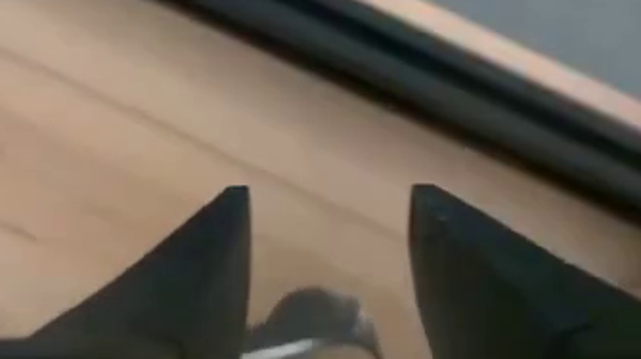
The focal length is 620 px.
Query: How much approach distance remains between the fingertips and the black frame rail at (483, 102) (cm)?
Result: 7.9 cm forward.
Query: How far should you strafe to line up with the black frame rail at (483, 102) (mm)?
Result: Should be 51 mm right.
